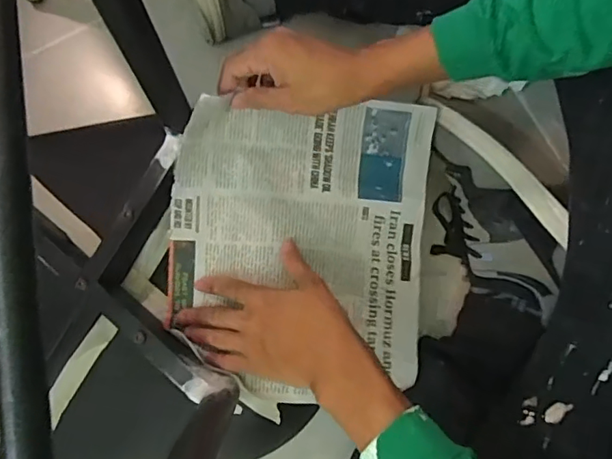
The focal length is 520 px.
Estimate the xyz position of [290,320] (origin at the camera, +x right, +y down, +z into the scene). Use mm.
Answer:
(-13, 77, 440)

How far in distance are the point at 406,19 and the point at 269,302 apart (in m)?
0.365

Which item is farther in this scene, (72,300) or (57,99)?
(57,99)

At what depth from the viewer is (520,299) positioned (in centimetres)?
53.4

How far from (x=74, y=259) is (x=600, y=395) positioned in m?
0.497

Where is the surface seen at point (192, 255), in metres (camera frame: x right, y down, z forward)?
(-0.115, 0.027, 0.532)

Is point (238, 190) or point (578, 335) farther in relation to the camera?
point (238, 190)

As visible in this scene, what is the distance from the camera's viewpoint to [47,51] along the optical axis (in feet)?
2.171

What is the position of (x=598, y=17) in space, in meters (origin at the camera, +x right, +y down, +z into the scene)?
(0.212, -0.154, 0.380)

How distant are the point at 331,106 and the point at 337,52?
0.152 feet

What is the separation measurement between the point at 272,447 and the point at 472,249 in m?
0.309

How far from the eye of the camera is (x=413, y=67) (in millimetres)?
447

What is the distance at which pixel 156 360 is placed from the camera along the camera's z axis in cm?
48.5

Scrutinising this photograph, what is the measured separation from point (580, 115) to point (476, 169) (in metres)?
0.119

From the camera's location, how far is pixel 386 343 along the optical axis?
1.764ft

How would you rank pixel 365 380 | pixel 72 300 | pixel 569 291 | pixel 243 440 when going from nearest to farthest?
pixel 365 380
pixel 569 291
pixel 72 300
pixel 243 440

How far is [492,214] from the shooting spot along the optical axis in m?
0.549

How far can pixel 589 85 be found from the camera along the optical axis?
1.457ft

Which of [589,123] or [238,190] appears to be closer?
[589,123]

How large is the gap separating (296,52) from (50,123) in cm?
37.5

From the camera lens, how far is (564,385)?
425mm

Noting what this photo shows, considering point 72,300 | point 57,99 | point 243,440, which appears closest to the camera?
point 72,300

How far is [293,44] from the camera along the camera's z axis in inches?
17.94
